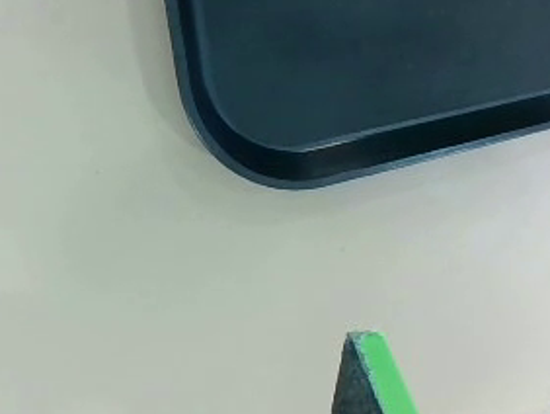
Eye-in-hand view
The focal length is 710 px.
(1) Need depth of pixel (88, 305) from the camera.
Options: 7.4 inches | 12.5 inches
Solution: 12.5 inches
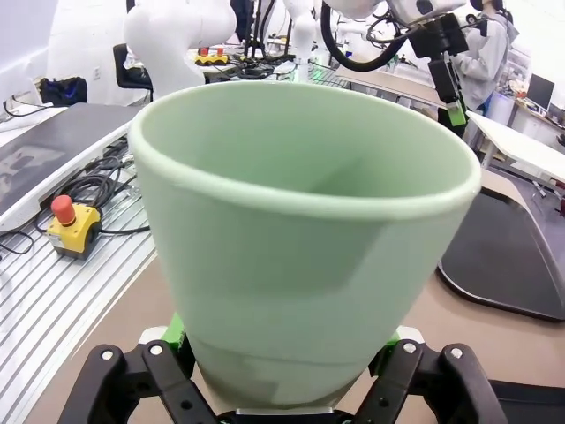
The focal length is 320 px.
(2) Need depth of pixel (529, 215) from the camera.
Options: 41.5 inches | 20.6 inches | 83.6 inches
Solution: 20.6 inches
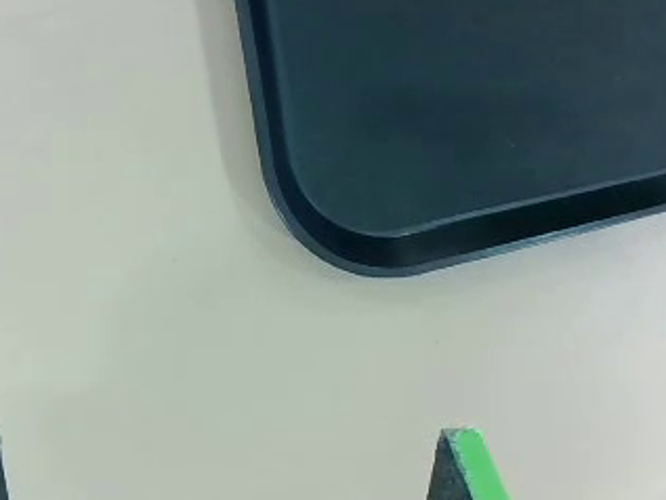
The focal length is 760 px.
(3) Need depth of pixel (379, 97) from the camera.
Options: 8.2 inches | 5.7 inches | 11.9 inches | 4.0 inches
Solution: 11.9 inches
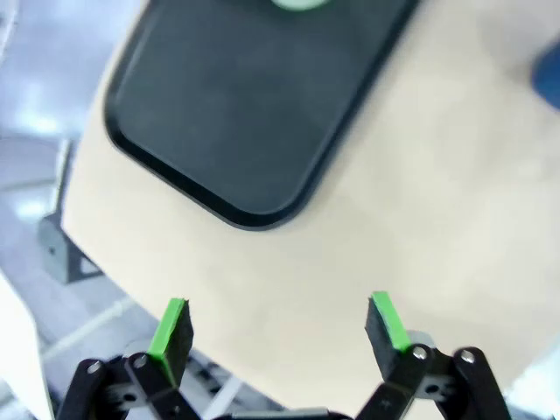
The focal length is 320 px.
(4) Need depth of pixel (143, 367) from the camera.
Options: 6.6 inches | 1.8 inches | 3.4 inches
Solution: 3.4 inches
